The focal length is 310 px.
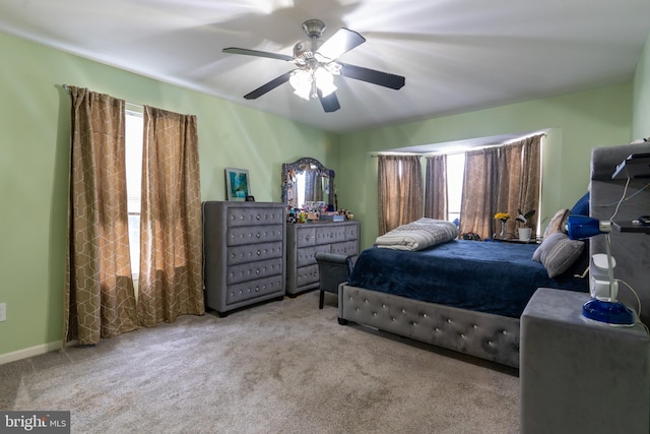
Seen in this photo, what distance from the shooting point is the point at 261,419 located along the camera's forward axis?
5.57 feet

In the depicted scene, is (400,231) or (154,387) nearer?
(154,387)

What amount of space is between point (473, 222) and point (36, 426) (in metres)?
4.72

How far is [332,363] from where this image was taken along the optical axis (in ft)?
7.55

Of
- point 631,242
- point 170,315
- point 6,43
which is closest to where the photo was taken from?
point 631,242

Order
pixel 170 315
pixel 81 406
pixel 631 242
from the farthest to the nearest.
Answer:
pixel 170 315 > pixel 81 406 > pixel 631 242

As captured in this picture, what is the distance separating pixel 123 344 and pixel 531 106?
4.78 meters

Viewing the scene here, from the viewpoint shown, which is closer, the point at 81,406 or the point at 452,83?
the point at 81,406

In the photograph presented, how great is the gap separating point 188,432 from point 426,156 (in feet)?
15.0

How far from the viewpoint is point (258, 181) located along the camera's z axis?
13.4 ft

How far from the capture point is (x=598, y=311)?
3.93 ft

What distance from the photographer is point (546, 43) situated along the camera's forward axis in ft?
7.64

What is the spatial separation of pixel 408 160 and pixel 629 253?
3791mm

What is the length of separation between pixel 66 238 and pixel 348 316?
2.50 meters

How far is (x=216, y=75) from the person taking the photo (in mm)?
2982

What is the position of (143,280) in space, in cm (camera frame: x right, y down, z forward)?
(-175, 61, 300)

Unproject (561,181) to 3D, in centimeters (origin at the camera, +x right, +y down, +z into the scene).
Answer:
(262, -39, 346)

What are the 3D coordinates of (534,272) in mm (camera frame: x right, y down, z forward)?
(1397, 372, 2074)

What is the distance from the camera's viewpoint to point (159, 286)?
3102 millimetres

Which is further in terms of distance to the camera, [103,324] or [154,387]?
[103,324]

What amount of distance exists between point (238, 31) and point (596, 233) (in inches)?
93.6

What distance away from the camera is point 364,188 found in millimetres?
5070

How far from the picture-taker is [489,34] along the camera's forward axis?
7.25 feet
